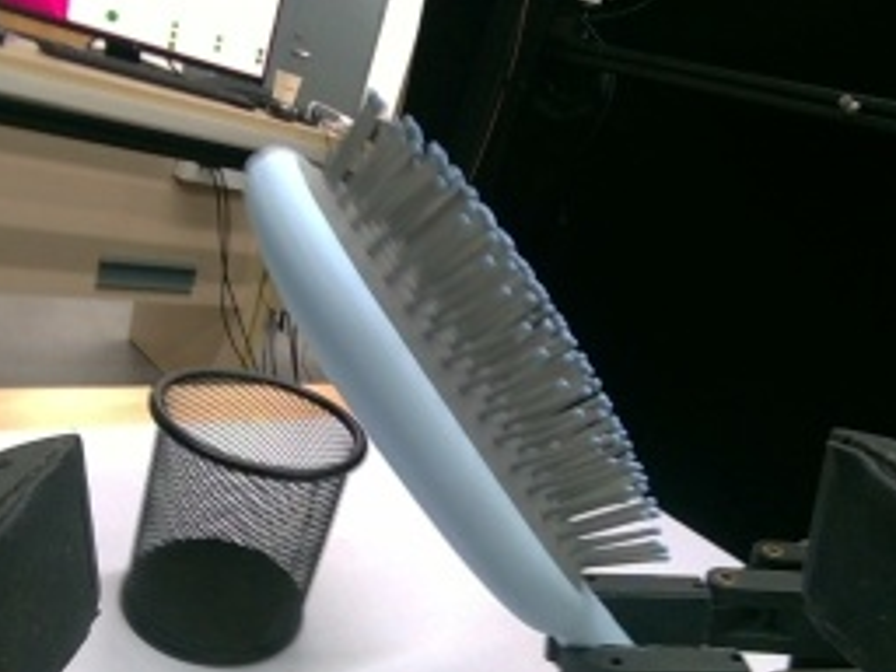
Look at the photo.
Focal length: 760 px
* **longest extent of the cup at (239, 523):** 12.4 cm
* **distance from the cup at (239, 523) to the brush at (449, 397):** 15.9 cm
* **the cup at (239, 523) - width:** 7.3 cm
